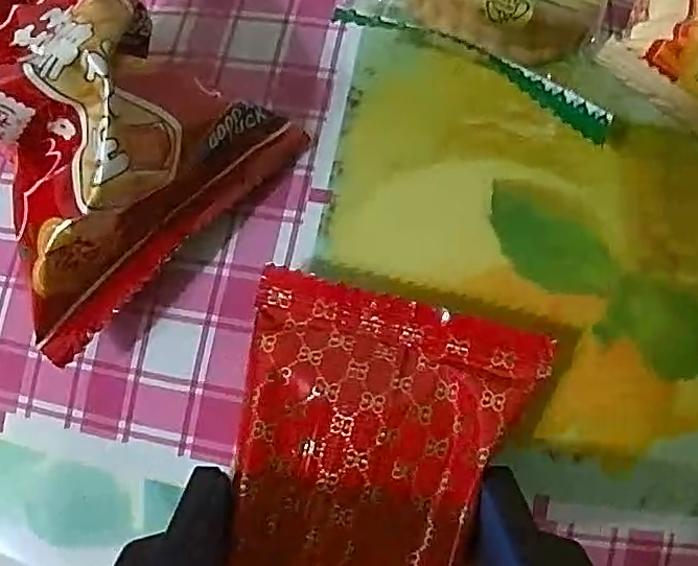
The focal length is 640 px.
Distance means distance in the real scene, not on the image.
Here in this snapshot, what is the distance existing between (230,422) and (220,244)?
0.126ft

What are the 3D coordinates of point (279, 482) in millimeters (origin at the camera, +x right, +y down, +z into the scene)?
(-13, 37, 115)

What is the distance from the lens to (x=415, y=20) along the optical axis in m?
0.13

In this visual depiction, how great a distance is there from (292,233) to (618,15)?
107mm

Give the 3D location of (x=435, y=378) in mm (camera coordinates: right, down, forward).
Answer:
(16, 18, 120)

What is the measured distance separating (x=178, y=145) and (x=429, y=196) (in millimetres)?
56

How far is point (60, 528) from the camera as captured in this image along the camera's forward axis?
0.402ft

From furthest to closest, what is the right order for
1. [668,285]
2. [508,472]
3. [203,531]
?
[668,285] > [508,472] > [203,531]

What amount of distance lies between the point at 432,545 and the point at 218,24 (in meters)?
0.13

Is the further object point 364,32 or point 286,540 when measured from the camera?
point 364,32

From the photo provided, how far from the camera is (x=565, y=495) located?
4.87 inches

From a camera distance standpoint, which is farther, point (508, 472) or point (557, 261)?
point (557, 261)

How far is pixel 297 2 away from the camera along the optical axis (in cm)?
15.4

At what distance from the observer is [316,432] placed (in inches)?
4.64

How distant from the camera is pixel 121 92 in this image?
4.48 inches

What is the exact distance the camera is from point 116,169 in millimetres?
107

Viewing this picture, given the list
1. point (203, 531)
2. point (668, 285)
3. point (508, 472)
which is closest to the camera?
point (203, 531)

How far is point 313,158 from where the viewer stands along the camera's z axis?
0.471 feet

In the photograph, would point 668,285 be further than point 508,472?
Yes

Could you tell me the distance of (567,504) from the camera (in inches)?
4.85

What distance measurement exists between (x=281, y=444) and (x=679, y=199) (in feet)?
0.36

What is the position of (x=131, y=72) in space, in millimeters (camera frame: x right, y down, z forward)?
(-43, -43, 119)

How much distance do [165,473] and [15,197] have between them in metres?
0.07
